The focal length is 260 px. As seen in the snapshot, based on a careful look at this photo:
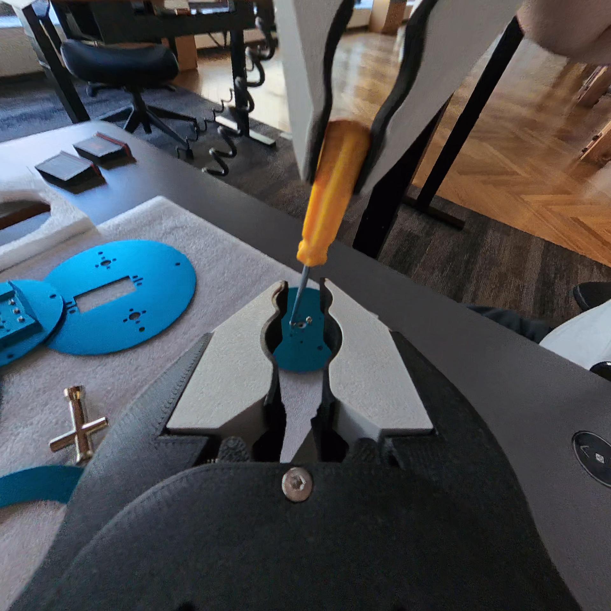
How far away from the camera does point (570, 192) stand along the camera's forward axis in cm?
201.0

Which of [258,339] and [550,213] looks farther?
[550,213]

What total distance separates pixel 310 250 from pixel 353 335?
4.6 cm

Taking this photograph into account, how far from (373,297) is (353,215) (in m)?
1.400

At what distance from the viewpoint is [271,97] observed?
2.461 metres

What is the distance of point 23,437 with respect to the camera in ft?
0.488

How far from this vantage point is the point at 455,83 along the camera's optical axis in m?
0.077

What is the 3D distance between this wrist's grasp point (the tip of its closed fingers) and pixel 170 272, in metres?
0.143

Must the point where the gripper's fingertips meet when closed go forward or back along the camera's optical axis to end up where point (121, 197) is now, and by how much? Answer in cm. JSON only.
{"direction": "forward", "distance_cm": 14.0}

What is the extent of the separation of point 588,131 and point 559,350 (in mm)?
4502

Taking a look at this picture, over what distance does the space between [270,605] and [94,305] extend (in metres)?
0.236

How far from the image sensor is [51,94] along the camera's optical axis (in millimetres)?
1967

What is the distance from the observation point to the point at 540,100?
3.526m

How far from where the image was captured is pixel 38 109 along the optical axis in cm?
181.9

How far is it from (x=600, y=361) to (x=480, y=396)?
0.157 metres

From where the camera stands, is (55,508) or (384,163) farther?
(55,508)

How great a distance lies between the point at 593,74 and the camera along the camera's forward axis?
348.1cm

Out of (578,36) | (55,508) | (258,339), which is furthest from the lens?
(578,36)

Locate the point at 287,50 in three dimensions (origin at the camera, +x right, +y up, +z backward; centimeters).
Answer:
(-0.5, 7.6, -7.6)

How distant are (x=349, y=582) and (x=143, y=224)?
0.310m

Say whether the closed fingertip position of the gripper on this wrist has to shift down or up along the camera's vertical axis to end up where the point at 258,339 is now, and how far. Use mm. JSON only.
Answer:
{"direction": "down", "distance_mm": 27}

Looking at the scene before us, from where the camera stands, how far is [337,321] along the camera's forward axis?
100mm

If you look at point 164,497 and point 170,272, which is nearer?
point 164,497

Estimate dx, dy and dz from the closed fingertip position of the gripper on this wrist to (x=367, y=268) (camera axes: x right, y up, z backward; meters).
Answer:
(0.065, 0.024, -0.112)

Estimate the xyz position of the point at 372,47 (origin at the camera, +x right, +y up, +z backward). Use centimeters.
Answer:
(115.9, 448.8, -445.5)

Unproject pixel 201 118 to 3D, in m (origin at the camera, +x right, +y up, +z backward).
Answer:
(-0.811, 1.466, -2.006)

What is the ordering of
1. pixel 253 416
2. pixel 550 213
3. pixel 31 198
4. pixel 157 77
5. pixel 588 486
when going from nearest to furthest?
pixel 253 416
pixel 588 486
pixel 31 198
pixel 157 77
pixel 550 213
